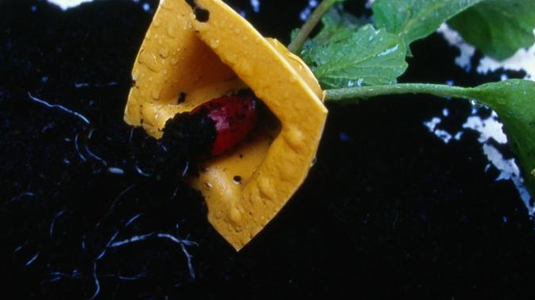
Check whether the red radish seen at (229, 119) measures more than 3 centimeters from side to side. no
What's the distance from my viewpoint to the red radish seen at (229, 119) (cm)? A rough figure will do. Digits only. 24
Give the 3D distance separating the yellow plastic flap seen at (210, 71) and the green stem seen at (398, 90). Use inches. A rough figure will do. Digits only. 2
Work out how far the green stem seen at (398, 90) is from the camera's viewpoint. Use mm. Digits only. 252
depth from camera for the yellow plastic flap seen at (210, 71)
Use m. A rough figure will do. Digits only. 0.26
